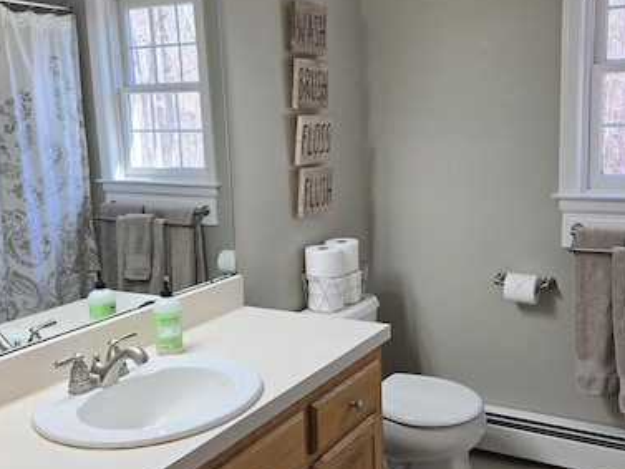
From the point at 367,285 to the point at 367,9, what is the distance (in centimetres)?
122

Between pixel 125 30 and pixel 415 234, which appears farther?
pixel 415 234

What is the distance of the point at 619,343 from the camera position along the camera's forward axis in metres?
2.42

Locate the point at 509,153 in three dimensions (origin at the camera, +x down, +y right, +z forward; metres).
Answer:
(-0.33, 0.79, 2.68)

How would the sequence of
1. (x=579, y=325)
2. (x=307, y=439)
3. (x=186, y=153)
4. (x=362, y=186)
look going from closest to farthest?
(x=307, y=439)
(x=186, y=153)
(x=579, y=325)
(x=362, y=186)

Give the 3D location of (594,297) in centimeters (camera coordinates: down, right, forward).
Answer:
(24, 106, 248)

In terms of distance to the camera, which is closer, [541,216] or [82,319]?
[82,319]

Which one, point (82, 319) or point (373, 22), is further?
point (373, 22)

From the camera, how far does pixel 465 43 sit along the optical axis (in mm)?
2703

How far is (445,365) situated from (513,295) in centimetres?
51

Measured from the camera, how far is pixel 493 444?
283cm

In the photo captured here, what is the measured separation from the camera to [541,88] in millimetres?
2571

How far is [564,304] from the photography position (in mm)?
2664

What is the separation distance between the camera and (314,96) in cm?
260

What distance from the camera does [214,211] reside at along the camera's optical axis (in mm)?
2208

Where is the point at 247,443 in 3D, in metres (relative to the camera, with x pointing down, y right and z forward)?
(0.44, -0.13, 1.46)

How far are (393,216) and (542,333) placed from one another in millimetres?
809

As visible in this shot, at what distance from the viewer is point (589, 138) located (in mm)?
2547

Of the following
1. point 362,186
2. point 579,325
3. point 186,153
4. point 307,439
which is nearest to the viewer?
point 307,439

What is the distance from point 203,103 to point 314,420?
3.40ft

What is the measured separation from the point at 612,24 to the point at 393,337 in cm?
161

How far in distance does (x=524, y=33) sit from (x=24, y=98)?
5.91 feet

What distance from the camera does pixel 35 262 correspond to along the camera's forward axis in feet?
5.62
